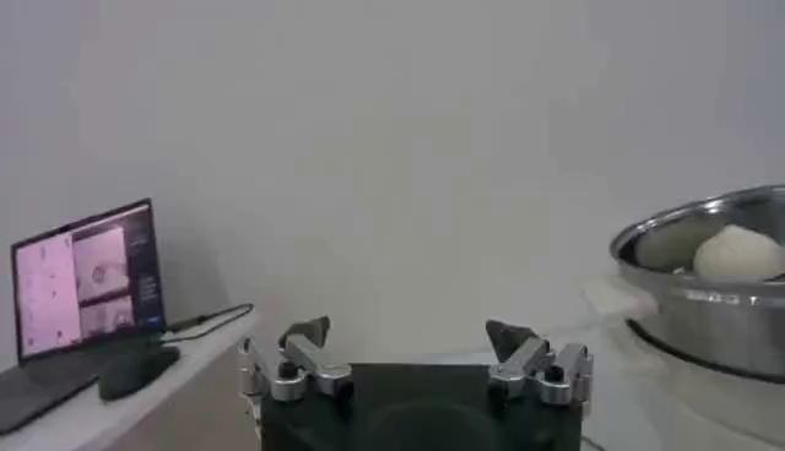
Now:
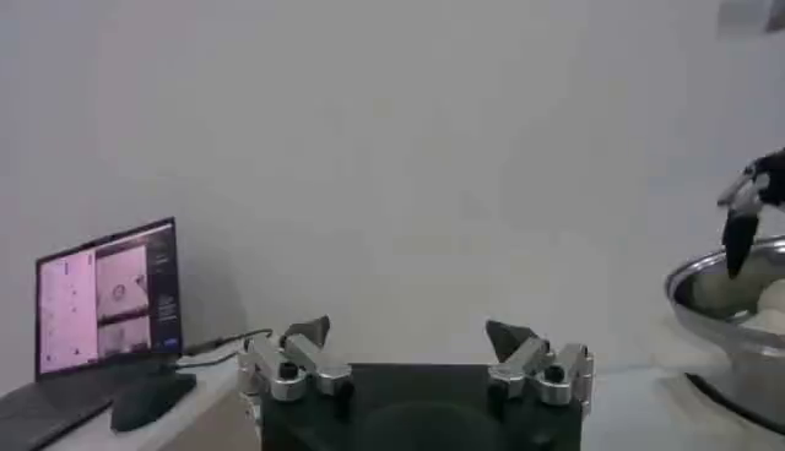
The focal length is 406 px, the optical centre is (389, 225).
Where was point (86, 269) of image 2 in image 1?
[63, 252]
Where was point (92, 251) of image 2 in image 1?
[68, 235]
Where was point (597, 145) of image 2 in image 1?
[559, 117]
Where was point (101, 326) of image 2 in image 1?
[82, 308]
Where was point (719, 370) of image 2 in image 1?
[648, 313]
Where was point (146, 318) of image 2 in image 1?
[127, 298]
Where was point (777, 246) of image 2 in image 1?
[707, 208]
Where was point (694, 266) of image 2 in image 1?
[638, 228]
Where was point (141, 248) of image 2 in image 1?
[118, 229]
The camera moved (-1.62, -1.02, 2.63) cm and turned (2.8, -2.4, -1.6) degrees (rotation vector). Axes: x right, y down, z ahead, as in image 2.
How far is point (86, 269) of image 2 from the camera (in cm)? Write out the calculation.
Match in image 1: (63, 252)
Lens distortion: small
Corrected for the turn = (63, 252) rotated by (-2.8, 2.4, 1.6) degrees = (88, 262)
Parallax in y = 262 - 269 = -7 px, too small to triangulate
Depth ≈ 78.3 cm
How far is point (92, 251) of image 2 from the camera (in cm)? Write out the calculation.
Match in image 1: (68, 235)
Lens distortion: small
Corrected for the turn = (68, 235) rotated by (-2.8, 2.4, 1.6) degrees = (94, 246)
Parallax in y = 246 - 251 = -5 px, too small to triangulate
Depth ≈ 78.4 cm
